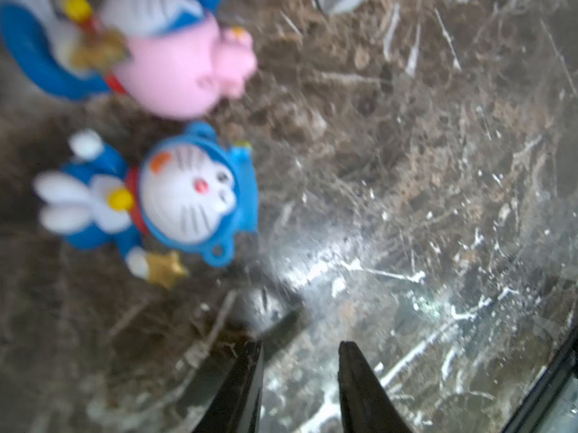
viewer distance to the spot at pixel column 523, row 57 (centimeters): 15.5
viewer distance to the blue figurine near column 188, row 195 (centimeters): 5.8
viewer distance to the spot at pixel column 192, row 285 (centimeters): 8.8
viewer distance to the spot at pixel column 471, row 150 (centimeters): 14.4
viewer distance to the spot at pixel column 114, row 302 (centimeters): 8.0
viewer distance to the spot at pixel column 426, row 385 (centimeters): 15.3
